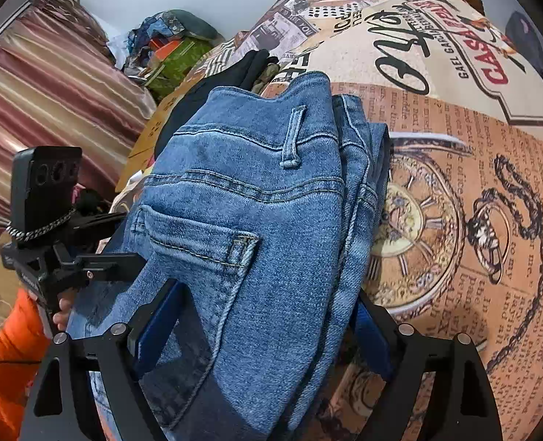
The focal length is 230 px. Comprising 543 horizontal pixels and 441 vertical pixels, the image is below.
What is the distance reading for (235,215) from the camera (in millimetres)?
113

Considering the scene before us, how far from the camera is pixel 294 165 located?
119 mm

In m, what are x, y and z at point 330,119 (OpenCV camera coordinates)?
(0.036, -0.061, 0.123)

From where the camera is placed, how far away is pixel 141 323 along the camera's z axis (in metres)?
0.069

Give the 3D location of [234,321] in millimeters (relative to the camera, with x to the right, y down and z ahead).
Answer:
(-16, 45, 92)

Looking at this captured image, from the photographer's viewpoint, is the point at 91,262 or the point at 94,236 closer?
the point at 91,262

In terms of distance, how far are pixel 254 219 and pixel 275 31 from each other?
0.554m

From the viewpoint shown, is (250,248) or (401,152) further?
(401,152)

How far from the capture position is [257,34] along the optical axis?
45.5 cm

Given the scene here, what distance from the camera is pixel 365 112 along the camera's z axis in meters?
0.176

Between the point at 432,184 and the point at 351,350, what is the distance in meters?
0.122

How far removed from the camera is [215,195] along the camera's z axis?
0.119m

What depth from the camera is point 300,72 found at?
0.225m

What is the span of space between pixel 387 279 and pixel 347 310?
0.133 feet

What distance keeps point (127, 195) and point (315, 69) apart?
1.385 ft

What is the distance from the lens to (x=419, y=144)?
14.4 centimetres

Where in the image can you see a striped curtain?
[48,103]

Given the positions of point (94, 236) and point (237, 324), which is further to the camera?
point (94, 236)
